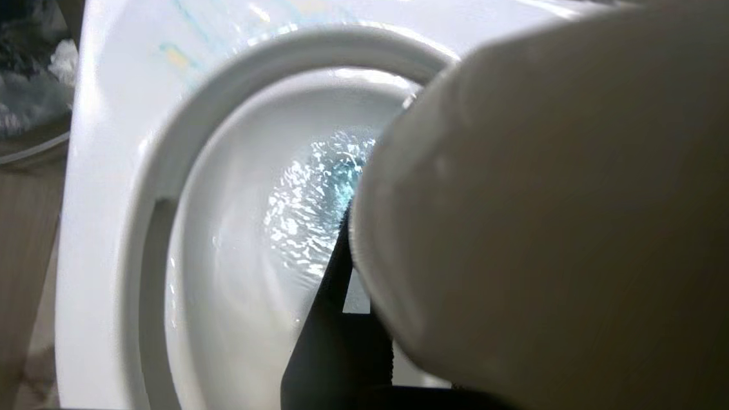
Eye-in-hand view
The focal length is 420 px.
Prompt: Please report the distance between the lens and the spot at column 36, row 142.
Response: ~40.4 cm

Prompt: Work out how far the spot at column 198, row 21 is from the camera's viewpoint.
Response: ~28.2 cm

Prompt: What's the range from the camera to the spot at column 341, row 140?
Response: ~42.4 cm

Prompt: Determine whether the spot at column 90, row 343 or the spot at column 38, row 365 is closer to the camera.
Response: The spot at column 90, row 343

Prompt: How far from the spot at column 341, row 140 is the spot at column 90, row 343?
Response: ~26.9 cm

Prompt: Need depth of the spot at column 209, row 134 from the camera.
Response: ~33.6 cm

